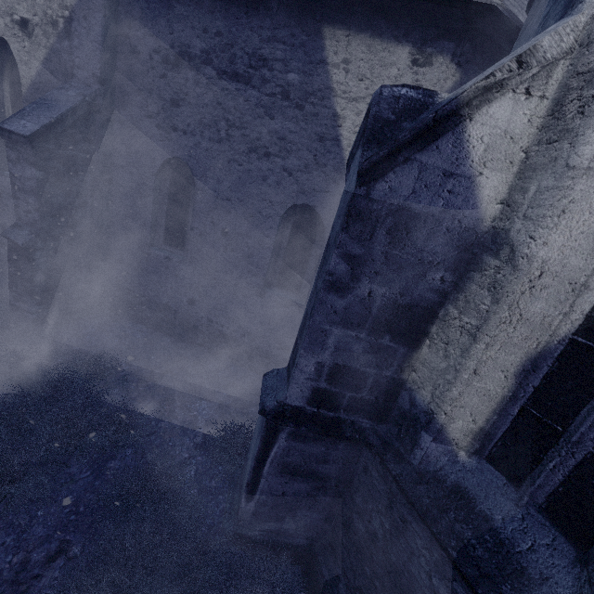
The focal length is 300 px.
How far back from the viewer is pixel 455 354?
2.54 m

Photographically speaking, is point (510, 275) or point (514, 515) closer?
point (510, 275)

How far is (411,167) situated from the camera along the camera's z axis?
2211 millimetres

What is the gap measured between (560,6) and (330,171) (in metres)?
3.39

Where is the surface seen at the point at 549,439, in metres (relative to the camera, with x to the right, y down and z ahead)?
(1.91, 1.08, 2.25)

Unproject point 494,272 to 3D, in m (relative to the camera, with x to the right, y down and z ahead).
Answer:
(1.52, -0.19, 2.29)

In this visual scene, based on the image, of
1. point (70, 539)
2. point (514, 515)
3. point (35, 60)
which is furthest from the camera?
point (35, 60)

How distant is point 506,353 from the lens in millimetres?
2309

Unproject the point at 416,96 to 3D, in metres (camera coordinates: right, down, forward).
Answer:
(0.90, -1.52, 2.24)

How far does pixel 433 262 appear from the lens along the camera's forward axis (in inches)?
99.4

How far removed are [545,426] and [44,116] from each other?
26.6 ft

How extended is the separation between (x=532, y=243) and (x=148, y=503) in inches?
200

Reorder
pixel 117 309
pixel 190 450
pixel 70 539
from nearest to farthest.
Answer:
1. pixel 70 539
2. pixel 190 450
3. pixel 117 309

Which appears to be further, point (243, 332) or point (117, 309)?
point (117, 309)

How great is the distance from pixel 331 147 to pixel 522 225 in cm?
393

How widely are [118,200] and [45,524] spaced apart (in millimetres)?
5976

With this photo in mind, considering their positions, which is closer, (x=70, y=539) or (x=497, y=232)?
(x=497, y=232)

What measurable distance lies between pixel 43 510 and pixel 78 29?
25.7ft

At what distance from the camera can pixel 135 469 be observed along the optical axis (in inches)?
164

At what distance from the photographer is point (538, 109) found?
6.79 feet

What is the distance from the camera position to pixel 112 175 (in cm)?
661

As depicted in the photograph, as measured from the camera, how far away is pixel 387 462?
9.85 feet

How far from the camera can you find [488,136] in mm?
2141
